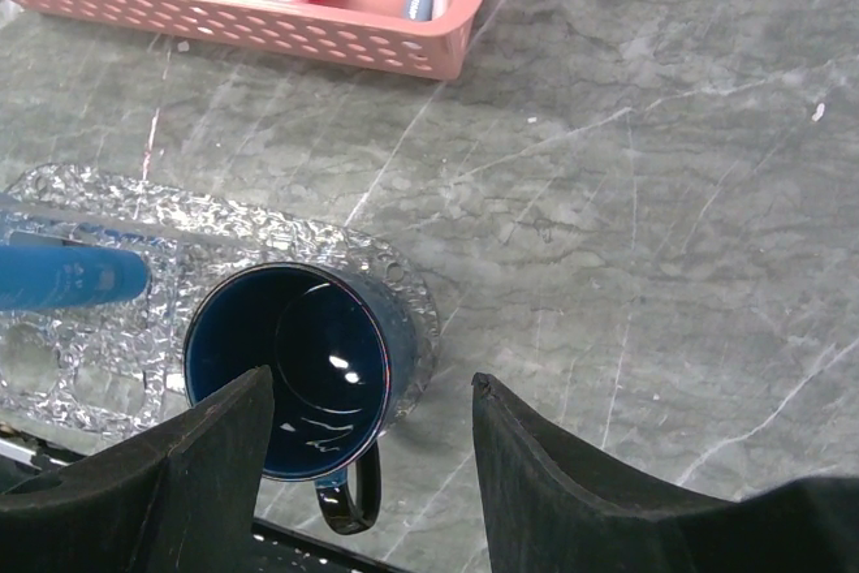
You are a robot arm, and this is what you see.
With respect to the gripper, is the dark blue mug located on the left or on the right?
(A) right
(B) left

B

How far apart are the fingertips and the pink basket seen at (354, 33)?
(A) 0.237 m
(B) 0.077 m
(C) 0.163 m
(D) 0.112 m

C

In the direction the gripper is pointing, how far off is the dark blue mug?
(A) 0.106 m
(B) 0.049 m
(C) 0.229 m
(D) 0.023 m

A

